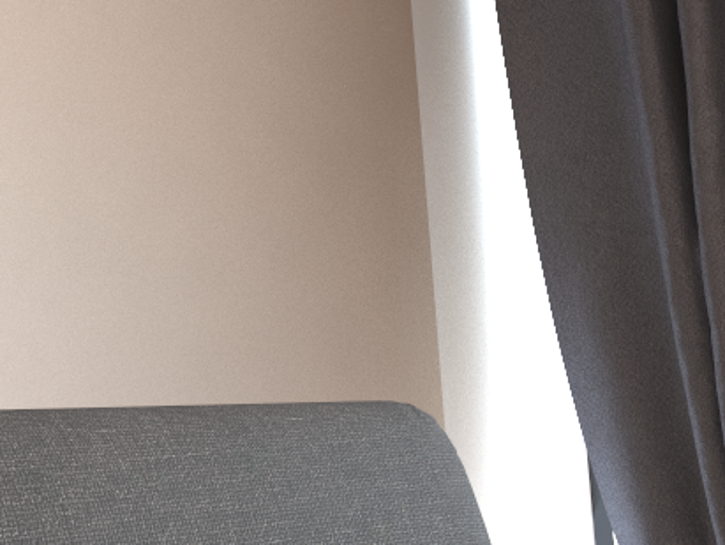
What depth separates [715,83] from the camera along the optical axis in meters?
2.65

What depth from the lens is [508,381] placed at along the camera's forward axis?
9.41ft

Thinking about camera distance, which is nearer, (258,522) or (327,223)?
(258,522)

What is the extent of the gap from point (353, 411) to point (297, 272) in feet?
5.85

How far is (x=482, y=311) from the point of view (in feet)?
9.29

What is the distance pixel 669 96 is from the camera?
8.95 feet

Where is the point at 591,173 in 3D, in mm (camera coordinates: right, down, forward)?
(430, -184, 2912)

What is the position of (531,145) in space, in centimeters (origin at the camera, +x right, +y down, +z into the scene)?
(32, -24, 294)

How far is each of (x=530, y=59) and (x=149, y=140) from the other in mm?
992

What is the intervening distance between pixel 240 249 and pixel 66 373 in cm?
40

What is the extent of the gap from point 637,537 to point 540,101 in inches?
32.8

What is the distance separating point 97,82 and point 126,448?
1.66 metres

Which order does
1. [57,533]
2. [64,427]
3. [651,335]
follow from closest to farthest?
1. [57,533]
2. [64,427]
3. [651,335]

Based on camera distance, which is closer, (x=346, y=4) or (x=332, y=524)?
(x=332, y=524)

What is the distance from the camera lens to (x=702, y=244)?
8.58 feet

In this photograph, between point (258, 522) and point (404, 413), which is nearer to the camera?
point (258, 522)

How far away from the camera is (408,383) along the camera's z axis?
8.61ft

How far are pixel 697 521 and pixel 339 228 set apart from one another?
855mm

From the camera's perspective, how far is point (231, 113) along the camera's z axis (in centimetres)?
237

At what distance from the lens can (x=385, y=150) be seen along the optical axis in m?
2.67

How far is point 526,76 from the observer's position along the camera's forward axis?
9.71 feet

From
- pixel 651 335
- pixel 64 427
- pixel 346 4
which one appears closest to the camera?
pixel 64 427

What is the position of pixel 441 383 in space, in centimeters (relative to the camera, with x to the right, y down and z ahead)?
(14, 19, 270)
